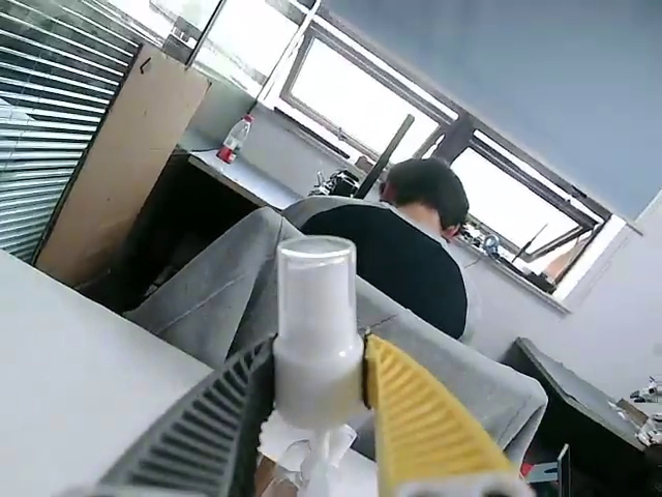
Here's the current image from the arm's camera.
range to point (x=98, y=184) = 3 ft
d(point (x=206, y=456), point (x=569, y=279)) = 9 ft
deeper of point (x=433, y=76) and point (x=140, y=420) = point (x=433, y=76)
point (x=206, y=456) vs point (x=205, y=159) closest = point (x=206, y=456)
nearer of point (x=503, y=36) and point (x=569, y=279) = point (x=503, y=36)
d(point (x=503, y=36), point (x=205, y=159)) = 5 ft
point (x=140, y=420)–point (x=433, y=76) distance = 7 ft
